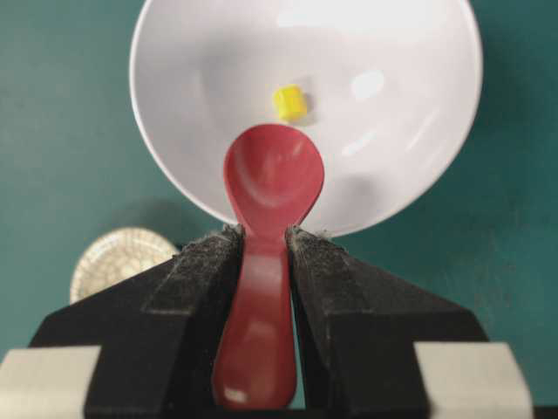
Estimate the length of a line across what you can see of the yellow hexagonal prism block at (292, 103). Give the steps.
Real size ≈ 1.8 cm
Edge pixels: (273, 103), (307, 103)
Size in the image = 307 - 273 = 34 px
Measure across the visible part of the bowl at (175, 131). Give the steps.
Real size ≈ 14.4 cm
Edge pixels: (135, 118), (473, 118)
Size in the image = 473 - 135 = 338 px
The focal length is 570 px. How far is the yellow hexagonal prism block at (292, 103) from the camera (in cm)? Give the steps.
Depth = focal length · real size / size in the image = 570 · 1.8 / 34 = 30.2 cm
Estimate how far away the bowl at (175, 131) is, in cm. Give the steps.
Depth = focal length · real size / size in the image = 570 · 14.4 / 338 = 24.3 cm
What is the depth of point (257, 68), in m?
0.303
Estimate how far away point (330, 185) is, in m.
0.282
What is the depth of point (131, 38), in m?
0.326
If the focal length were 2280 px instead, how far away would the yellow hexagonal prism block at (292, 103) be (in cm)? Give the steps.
Depth = focal length · real size / size in the image = 2280 · 1.8 / 34 = 120.7 cm
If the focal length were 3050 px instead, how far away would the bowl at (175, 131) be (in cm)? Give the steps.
Depth = focal length · real size / size in the image = 3050 · 14.4 / 338 = 129.9 cm
